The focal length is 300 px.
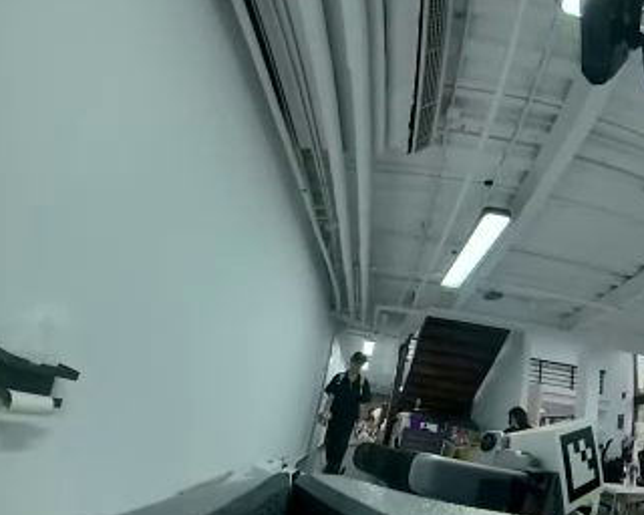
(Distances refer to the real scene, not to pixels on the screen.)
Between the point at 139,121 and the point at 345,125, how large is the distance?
117.9 cm

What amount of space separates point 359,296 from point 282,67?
2644 millimetres

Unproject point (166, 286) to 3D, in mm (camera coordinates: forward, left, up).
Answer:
(929, 516, -81)

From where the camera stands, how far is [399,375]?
439.4 cm

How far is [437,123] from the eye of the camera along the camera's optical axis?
185.9 cm

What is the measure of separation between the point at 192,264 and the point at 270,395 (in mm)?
1382

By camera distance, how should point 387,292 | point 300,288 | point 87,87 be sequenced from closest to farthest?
point 87,87, point 300,288, point 387,292

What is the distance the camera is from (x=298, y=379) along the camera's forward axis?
2765mm

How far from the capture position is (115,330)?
711 millimetres

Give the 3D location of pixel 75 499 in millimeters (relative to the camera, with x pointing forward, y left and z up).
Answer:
(488, 670, -630)

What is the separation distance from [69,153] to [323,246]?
2152mm

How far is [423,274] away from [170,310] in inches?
117.48

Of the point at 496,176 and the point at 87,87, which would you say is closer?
the point at 87,87

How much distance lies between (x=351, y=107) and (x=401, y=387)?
4.160m

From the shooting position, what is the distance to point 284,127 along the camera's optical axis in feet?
5.293

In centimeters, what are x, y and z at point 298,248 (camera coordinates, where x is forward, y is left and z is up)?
(237.0, 17.7, 7.4)

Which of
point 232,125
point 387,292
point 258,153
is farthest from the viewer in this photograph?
point 387,292

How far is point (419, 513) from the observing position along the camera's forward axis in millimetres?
64

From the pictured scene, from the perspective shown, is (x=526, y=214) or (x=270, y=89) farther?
(x=526, y=214)

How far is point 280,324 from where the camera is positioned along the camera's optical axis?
212.3 cm

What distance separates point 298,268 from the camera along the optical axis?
2425mm

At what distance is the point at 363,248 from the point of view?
2.560 m

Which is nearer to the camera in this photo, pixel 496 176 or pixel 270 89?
pixel 270 89
